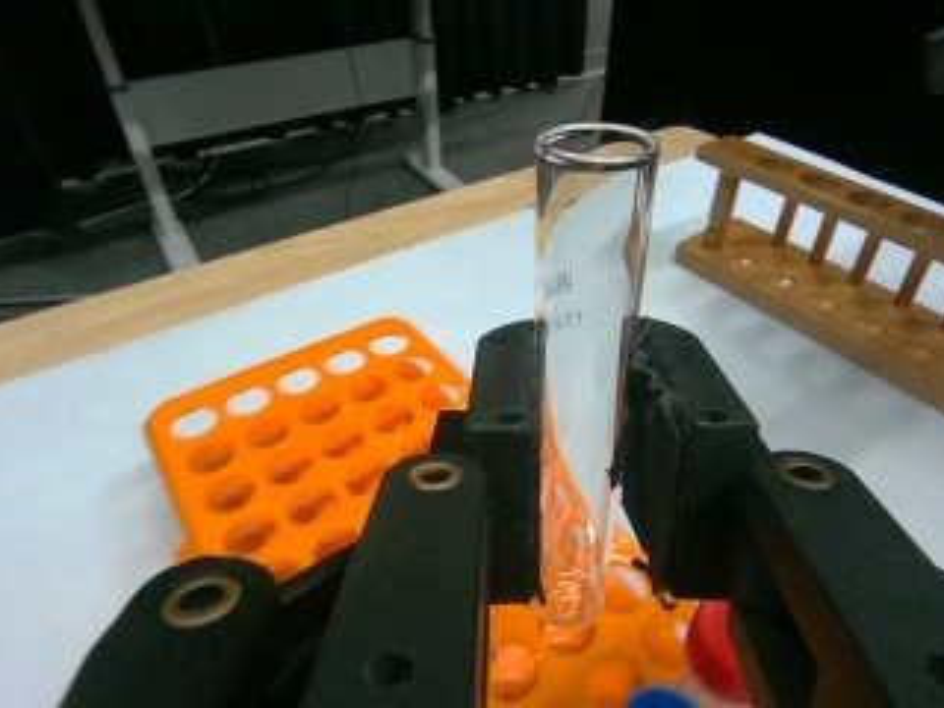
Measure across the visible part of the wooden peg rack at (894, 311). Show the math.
Actual size ≈ 9.0 cm
Opposite edges: (872, 369), (934, 213)
Size in pixels = sqrt((934 - 872)^2 + (369 - 213)^2) = 168 px
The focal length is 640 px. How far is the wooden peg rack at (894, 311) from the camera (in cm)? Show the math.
Distance = focal length * actual size / size in pixels = 640 * 9.0 / 168 = 34.3 cm
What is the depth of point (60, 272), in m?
1.54
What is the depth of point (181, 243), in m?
1.58
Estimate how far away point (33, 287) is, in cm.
148.8
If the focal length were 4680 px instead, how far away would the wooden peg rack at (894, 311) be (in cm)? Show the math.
Distance = focal length * actual size / size in pixels = 4680 * 9.0 / 168 = 250.7 cm
